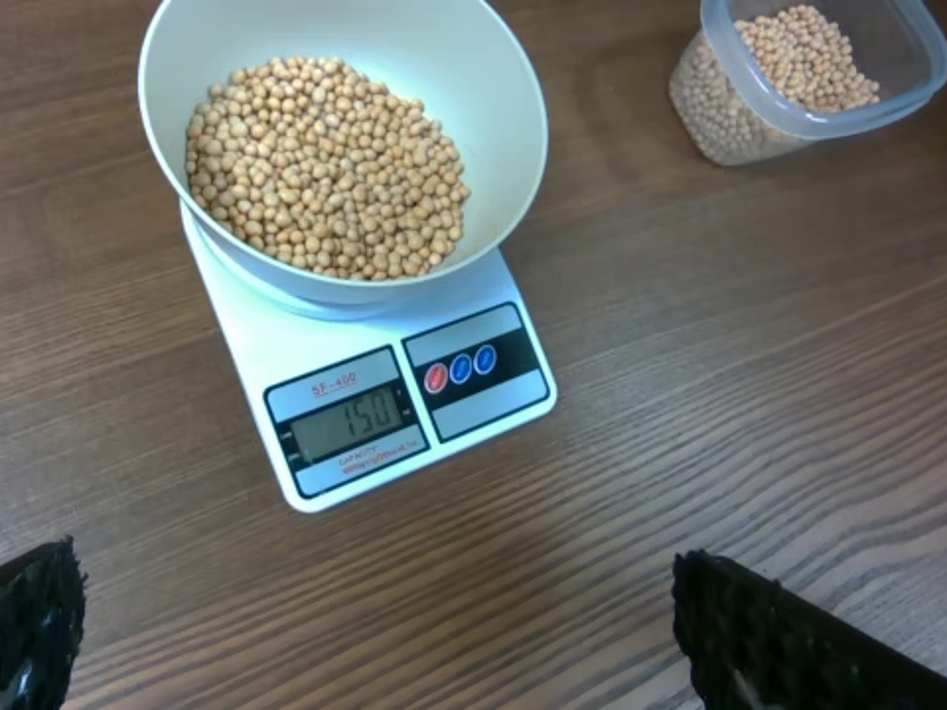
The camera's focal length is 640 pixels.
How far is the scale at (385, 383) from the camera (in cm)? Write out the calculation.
Real size ≈ 15.1 cm
Opposite edges: (235, 363), (504, 262)
Apparent size = sqrt((504 - 235)^2 + (363 - 262)^2) = 287 px
Distance from the camera = focal length * real size / apparent size = 640 * 15.1 / 287 = 33.7 cm
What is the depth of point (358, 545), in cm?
31.1
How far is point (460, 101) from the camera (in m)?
0.32
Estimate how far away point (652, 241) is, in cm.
40.0
